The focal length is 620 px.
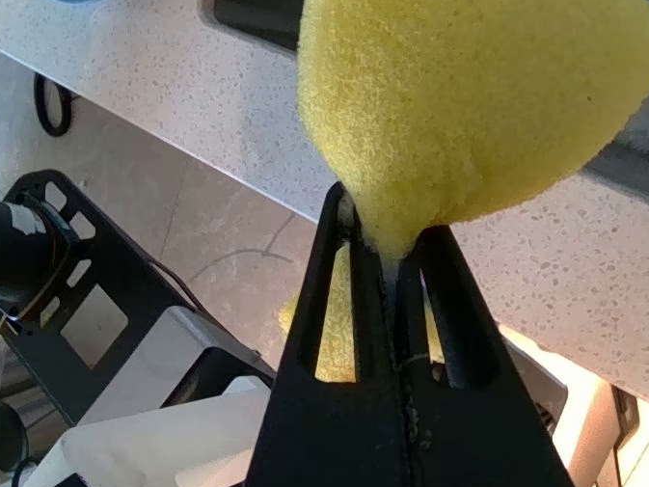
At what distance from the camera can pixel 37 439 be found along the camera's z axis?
1.759 metres

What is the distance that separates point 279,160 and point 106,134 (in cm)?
157.0

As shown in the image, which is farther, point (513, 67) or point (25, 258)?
point (25, 258)

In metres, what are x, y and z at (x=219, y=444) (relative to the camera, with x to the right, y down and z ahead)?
(-0.065, 0.123, 0.388)

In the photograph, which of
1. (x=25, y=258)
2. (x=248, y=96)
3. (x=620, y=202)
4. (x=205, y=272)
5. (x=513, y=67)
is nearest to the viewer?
(x=513, y=67)

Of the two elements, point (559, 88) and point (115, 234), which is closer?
point (559, 88)

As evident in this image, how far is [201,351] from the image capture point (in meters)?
0.519

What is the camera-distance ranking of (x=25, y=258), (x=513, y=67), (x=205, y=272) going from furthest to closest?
(x=205, y=272)
(x=25, y=258)
(x=513, y=67)

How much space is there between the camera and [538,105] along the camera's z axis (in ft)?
0.304

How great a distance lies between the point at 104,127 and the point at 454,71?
6.321 ft

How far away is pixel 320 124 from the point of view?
0.321 ft

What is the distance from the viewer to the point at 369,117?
93 millimetres

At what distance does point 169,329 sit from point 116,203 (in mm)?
1426

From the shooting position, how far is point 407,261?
10.0 cm

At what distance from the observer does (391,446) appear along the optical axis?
7.4 cm

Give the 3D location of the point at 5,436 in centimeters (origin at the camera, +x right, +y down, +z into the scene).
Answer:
(-89.3, 53.8, 174.9)

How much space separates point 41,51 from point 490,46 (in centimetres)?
58.1

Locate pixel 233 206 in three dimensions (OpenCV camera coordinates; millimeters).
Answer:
(-241, -96, 1651)

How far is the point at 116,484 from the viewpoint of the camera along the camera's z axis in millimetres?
283

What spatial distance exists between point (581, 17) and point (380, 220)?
1.64 inches

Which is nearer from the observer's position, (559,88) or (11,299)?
(559,88)

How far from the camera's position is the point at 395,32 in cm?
8.8

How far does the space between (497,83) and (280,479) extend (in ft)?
0.201
